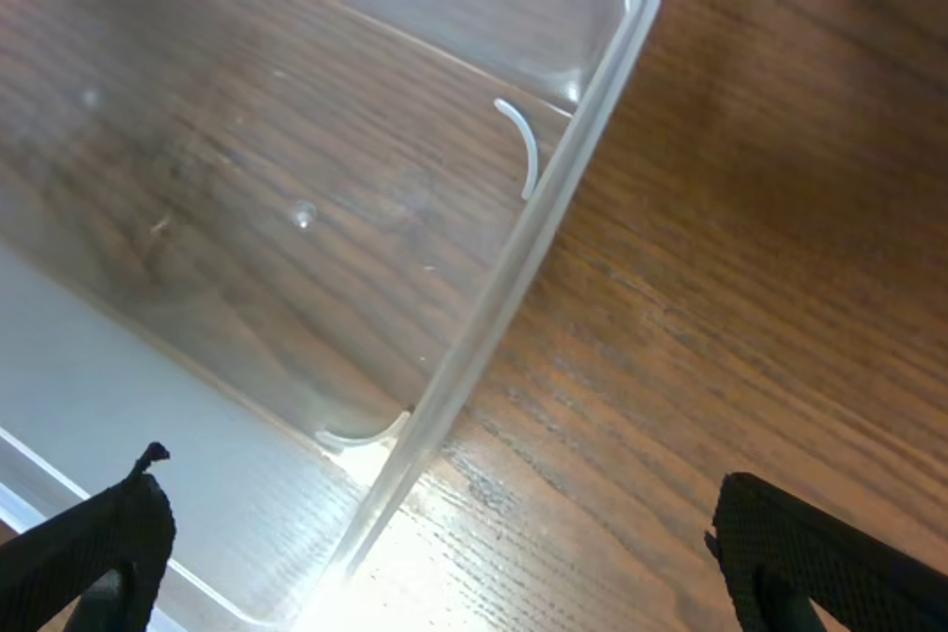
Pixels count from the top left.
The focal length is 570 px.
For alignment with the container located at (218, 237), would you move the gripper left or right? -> left
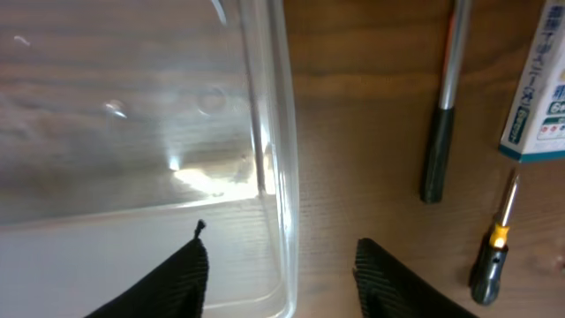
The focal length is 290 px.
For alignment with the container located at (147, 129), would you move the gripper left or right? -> left
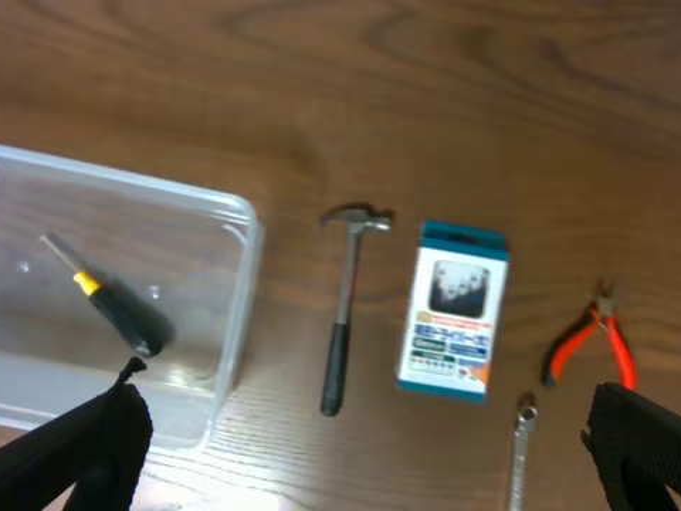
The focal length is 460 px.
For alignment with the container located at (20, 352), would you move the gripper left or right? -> left
